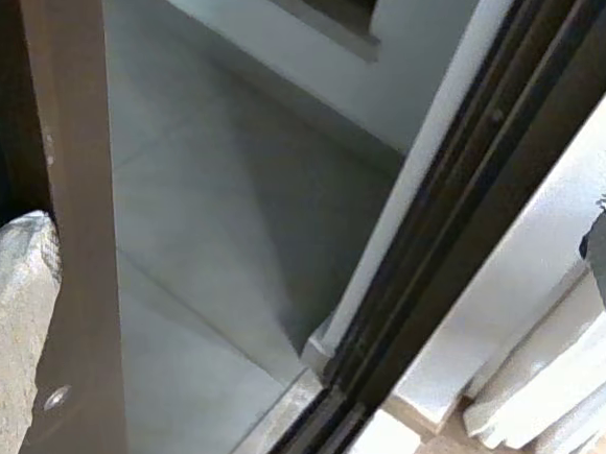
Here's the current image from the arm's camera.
How far would I have to move to get from the point at x=230, y=56 to the dark jamb near x=473, y=154 in a straight line? Answer in metres. -> about 1.0 m
How far into the scene is the dark jamb near x=473, y=154, counting from the camera? Answer in metres. -> about 0.7 m
Along the viewing direction, how far away is the point at x=493, y=77? Answer in metres. -> about 0.7 m
How far does the point at x=270, y=96 lie from the point of view of this shot? Answer in metres. -> about 1.6 m
what depth is the point at x=307, y=99 at
Answer in metres. -> about 1.6 m
